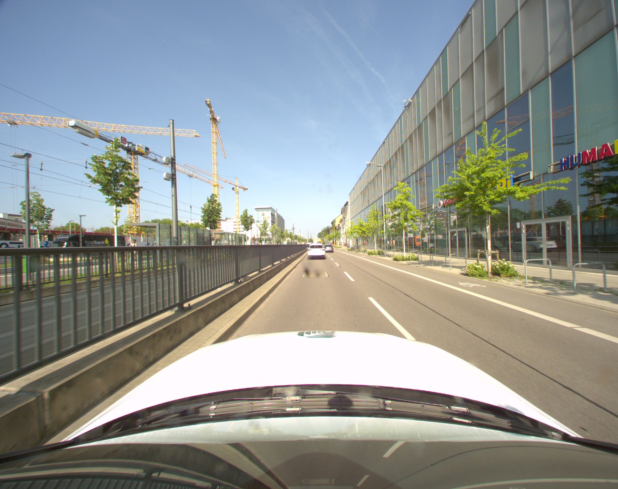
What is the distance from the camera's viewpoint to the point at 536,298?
6.27 metres

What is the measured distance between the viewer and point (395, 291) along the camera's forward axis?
7.24 meters

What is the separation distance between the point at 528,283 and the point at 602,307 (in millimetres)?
2712

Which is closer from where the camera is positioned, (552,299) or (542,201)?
(552,299)

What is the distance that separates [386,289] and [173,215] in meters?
14.4

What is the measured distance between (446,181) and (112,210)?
16.1 m

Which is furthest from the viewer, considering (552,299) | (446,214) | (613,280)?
(446,214)

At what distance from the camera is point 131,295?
2.68 metres

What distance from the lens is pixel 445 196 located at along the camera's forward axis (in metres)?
11.8

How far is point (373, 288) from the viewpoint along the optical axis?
7722 mm

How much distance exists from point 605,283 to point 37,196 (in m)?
36.9

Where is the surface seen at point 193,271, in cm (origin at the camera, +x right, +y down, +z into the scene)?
(-208, 48, 404)

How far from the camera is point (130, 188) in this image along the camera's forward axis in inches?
403

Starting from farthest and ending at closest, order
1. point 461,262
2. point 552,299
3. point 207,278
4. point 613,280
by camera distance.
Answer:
point 461,262, point 613,280, point 552,299, point 207,278

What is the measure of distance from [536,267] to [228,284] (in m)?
14.3

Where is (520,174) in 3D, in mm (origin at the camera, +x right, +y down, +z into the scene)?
(11177, -3651, 12449)

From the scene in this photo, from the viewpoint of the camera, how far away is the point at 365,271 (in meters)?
12.4

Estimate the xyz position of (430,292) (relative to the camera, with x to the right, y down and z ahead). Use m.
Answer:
(3.55, 1.49, 7.02)

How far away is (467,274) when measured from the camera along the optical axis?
35.7 ft

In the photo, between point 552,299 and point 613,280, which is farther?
point 613,280

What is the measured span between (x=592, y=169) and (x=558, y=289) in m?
9.48

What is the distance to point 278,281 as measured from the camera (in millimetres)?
8841

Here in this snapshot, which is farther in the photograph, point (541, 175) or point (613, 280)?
point (541, 175)
